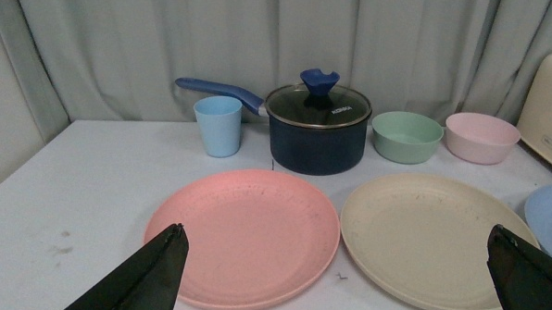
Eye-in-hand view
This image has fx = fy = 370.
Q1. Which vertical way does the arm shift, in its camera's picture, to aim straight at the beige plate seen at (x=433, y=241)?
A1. down

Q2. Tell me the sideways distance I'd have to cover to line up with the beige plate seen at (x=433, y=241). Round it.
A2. right 16 cm

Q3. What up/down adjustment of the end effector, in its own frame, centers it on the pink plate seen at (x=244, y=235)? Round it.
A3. down 25 cm

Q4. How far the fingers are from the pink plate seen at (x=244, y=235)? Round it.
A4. around 37 cm

